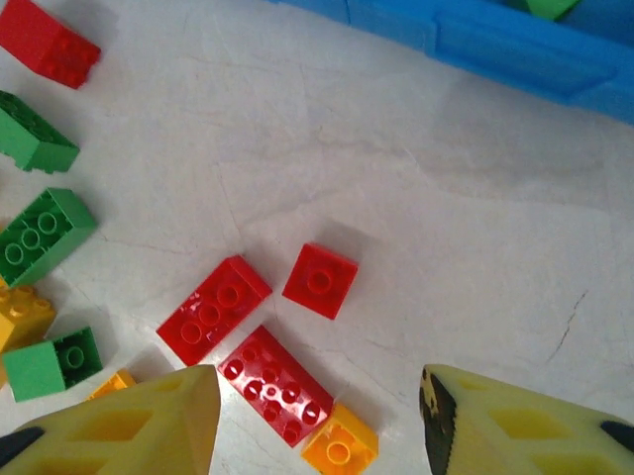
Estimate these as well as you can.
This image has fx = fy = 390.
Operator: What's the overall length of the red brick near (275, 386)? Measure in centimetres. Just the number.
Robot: 6.4
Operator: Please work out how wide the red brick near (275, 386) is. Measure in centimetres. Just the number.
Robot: 3.6
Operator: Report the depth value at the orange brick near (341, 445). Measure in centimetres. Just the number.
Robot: 21.5
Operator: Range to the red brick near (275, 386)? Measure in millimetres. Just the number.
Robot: 220
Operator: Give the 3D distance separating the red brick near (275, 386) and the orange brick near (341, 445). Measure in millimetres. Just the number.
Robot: 49
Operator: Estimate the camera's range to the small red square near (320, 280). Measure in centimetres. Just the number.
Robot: 21.0
